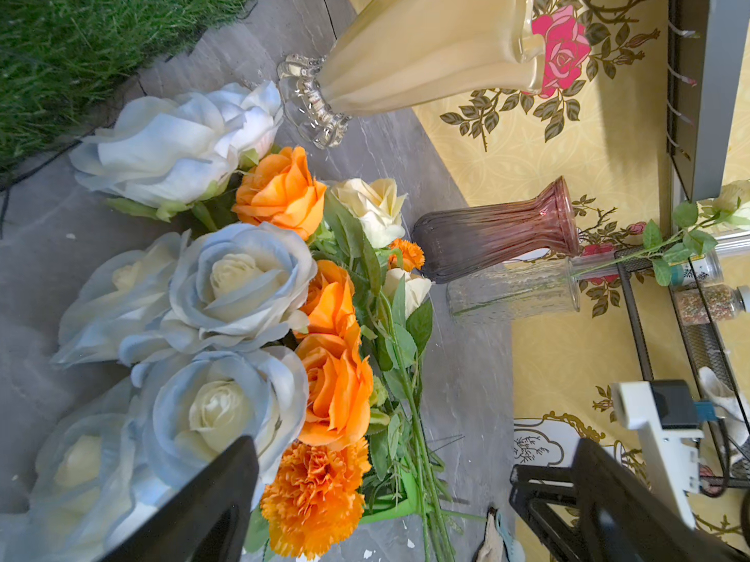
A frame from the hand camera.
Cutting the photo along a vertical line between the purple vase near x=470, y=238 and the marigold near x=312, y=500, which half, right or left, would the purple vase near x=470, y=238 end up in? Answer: right
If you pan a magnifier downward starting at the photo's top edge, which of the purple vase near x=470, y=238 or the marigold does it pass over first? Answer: the purple vase
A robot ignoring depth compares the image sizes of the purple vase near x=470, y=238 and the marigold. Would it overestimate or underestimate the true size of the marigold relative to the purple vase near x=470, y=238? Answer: overestimate
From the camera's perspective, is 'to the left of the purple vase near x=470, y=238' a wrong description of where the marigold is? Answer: no
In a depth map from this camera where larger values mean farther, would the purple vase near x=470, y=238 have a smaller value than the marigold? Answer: no
